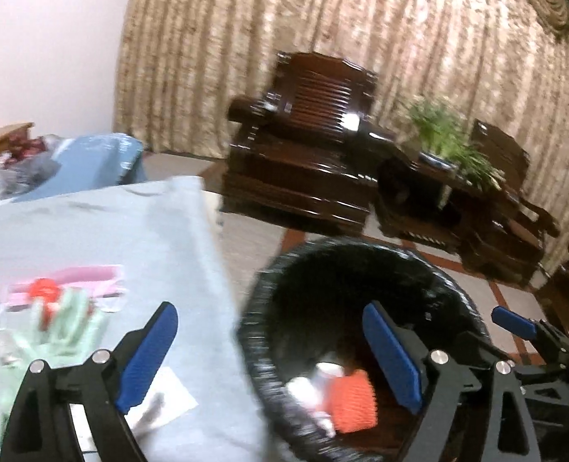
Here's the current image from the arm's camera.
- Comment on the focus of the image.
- The image is somewhat soft, with blur on the items at the left.
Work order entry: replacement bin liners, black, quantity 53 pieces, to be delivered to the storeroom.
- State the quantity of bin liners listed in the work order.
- The work order lists 53 pieces.
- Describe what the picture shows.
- A gripper with blue-padded fingers is held over an open container lined with a black plastic bag, beside a table covered with a light grey cloth, with dark wooden chairs, a potted plant and patterned curtains behind.
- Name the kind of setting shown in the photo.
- A home living room
- What distance is the desk @ <169, 256> from the camera at?
- Approximately 307 millimeters.
